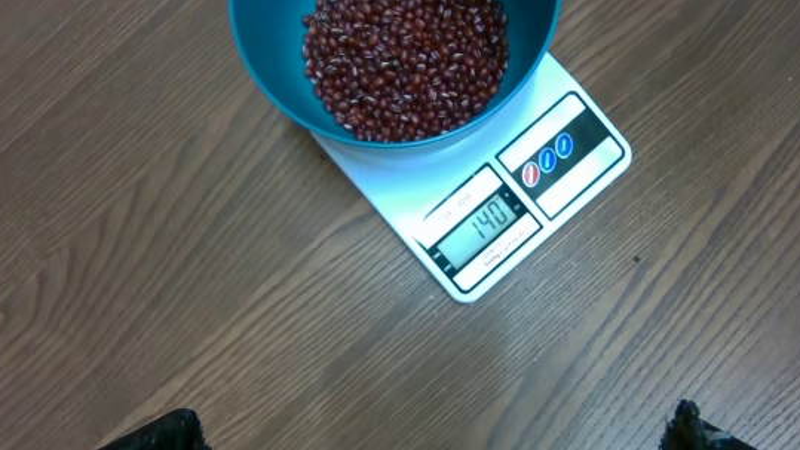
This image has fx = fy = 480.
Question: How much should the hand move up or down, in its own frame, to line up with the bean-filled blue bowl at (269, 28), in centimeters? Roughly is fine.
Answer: up by 7

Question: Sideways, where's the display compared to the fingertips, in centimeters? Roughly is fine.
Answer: right by 3

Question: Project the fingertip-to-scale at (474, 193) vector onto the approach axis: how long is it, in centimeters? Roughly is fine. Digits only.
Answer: 23

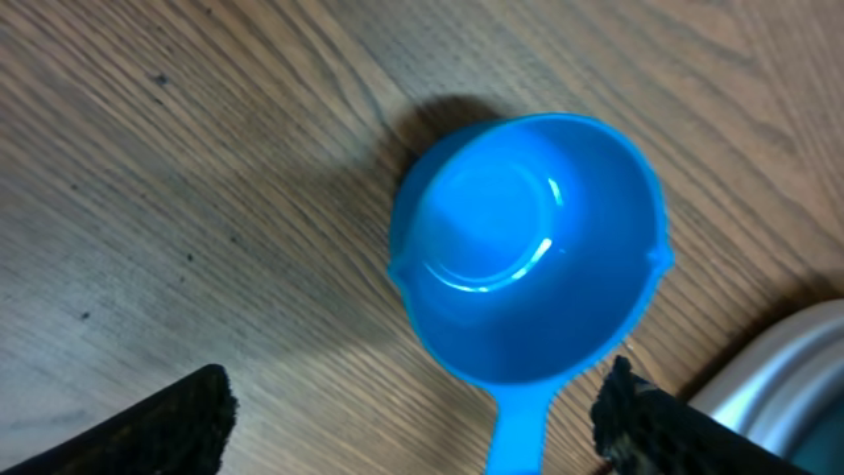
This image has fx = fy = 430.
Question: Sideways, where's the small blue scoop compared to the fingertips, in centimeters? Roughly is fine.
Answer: right by 4

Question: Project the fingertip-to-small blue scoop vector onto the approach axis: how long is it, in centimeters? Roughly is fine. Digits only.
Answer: 8

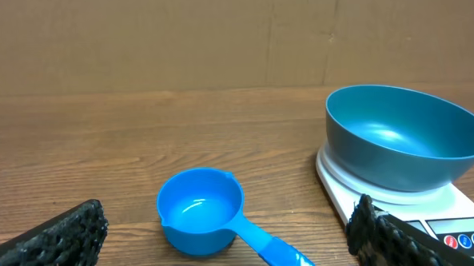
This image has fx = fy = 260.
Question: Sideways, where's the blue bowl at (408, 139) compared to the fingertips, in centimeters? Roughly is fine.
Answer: right by 25

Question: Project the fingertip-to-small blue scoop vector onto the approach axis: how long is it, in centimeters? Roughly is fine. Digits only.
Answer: 16

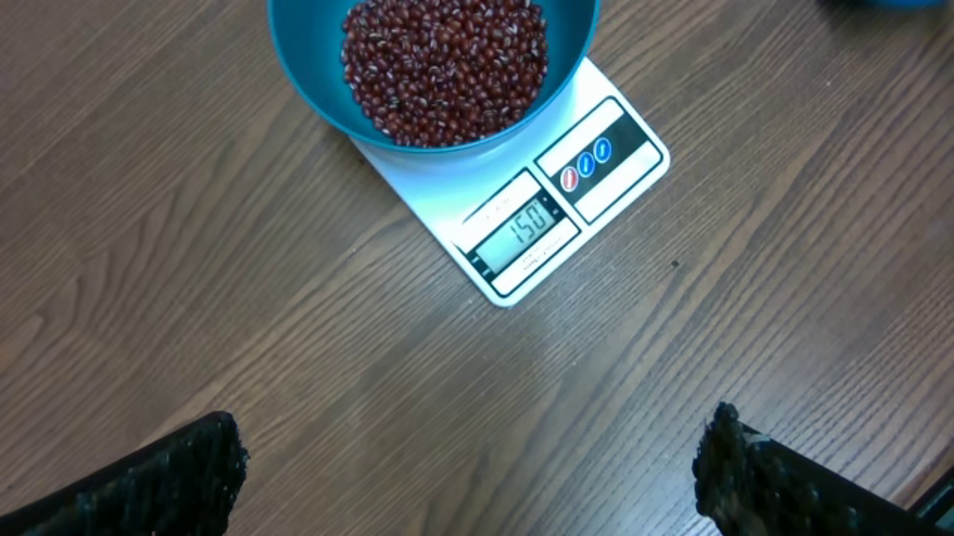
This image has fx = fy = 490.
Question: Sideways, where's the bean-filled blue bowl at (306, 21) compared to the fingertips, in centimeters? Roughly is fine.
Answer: left by 10

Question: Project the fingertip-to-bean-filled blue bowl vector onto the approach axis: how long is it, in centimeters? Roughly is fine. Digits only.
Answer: 23

